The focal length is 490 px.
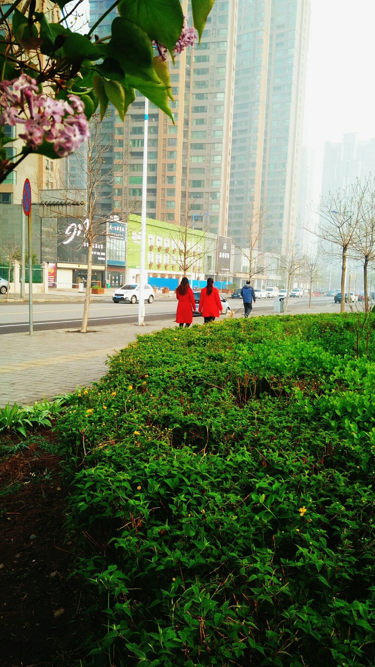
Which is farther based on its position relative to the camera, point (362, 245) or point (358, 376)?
point (362, 245)

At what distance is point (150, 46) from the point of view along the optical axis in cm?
81

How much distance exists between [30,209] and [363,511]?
440 inches

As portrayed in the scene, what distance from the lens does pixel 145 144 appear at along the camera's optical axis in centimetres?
1830

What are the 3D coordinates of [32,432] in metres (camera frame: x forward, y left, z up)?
(4.91, 1.55, -0.99)

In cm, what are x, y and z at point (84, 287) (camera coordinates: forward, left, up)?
(5169, 1087, 490)

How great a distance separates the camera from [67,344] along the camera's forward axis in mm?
12516

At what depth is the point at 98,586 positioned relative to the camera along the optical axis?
1.89 meters

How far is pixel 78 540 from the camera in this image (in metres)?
2.37

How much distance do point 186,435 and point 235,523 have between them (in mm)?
1319

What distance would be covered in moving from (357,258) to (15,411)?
19683 millimetres

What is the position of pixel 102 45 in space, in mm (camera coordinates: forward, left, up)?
(838, 146, 491)

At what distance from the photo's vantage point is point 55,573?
110 inches

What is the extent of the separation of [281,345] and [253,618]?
4523 mm

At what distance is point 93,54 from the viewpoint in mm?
816

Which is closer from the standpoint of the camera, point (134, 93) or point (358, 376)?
point (134, 93)

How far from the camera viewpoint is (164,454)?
103 inches

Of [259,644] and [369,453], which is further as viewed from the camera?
[369,453]

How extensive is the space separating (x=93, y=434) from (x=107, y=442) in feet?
0.66

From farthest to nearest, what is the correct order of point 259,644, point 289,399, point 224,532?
point 289,399
point 224,532
point 259,644

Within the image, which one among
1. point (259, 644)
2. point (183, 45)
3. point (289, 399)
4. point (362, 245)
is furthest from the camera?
point (362, 245)

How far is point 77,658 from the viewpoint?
84.1 inches

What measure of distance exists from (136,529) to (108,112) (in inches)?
62.8
